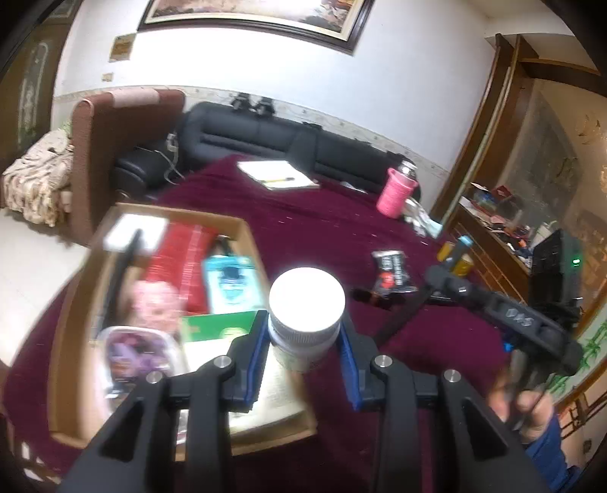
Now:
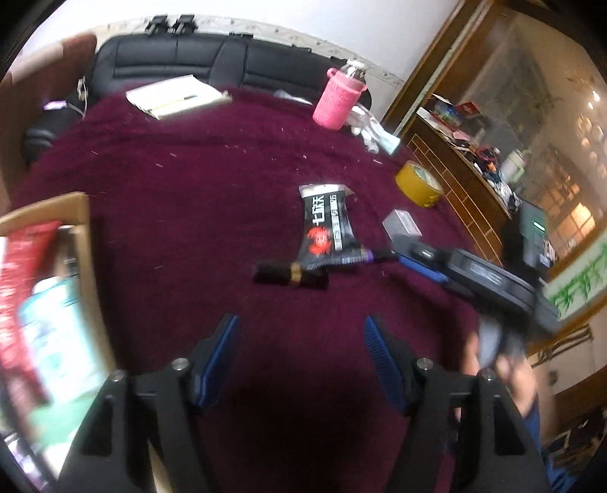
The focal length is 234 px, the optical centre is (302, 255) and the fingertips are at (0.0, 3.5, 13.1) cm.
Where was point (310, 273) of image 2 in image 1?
[381, 297]
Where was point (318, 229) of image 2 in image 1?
[386, 273]
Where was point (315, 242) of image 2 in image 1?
[384, 280]
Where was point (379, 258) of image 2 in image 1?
[426, 293]
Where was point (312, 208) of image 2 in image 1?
[382, 262]
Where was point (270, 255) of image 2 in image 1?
[356, 285]
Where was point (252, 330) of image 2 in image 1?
[350, 322]
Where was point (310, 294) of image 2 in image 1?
[381, 311]
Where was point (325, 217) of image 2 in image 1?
[391, 267]
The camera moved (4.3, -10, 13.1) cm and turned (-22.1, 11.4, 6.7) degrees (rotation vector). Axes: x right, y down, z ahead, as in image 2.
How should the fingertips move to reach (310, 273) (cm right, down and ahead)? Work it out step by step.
Match in image 1: (381, 297)
Lens distortion: small
Corrected for the turn = (381, 297) rotated by (22.1, -11.4, -6.7) degrees = (331, 199)
Disparity in y = 199 − 273 = -74 px
Pixels from centre = 199 − 255 = -56 px
Depth = (focal length × move down − pixels from centre × move ahead) / disparity = (234 × (-10) − (-56) × 13.1) / (-74) = (-2340 − (-733.6)) / (-74) = -1606.4 / (-74) = 21.7 cm
Right of the camera = (x − centre x) × depth / focal length = (310 − 302) × 21.7 / 234 = 0.7 cm
Down from the camera = (y − centre y) × depth / focal length = (273 − 255) × 21.7 / 234 = 1.7 cm
From the fingertips = (right, down, depth) − fingertips = (0.7, 1.7, 21.7) − (0.0, 3.5, 13.1) = (0.7, -1.8, 8.6) cm
If I closed now, would that point be between the fingertips? no
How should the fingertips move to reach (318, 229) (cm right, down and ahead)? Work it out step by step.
Match in image 1: (386, 273)
Lens distortion: small
Corrected for the turn = (386, 273) rotated by (22.1, -11.4, -6.7) degrees = (335, 174)
Disparity in y = 174 − 229 = -55 px
Pixels from centre = 174 − 255 = -81 px
Depth = (focal length × move down − pixels from centre × move ahead) / disparity = (234 × (-10) − (-81) × 13.1) / (-55) = (-2340 − (-1061.1)) / (-55) = -1278.9 / (-55) = 23.3 cm
Right of the camera = (x − centre x) × depth / focal length = (318 − 302) × 23.3 / 234 = 1.6 cm
Down from the camera = (y − centre y) × depth / focal length = (229 − 255) × 23.3 / 234 = -2.6 cm
From the fingertips = (right, down, depth) − fingertips = (1.6, -2.6, 23.3) − (0.0, 3.5, 13.1) = (1.6, -6.1, 10.2) cm
If I closed now, would that point be between the fingertips? no
